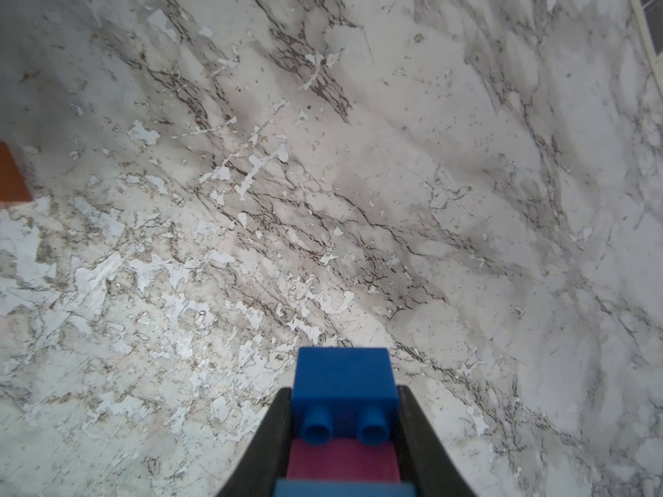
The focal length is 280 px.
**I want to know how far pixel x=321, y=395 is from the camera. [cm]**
7.8 cm

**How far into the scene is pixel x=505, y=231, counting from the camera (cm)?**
23.0 cm

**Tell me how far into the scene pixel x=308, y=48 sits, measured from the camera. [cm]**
18.1 cm

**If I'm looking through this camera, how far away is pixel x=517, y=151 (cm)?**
22.3 cm

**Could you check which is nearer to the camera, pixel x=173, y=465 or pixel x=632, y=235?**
pixel x=173, y=465

